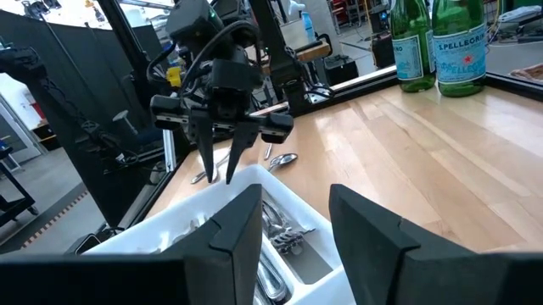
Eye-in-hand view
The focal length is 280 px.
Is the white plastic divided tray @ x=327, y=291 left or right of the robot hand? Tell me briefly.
Right, no doubt.
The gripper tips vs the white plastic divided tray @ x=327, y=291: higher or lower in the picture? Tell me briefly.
In the picture, the gripper tips appear higher than the white plastic divided tray @ x=327, y=291.
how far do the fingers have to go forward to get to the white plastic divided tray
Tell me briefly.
8.0 cm ahead.
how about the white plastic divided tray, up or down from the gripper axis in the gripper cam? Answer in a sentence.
Move the hand down.
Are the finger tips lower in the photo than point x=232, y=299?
No.
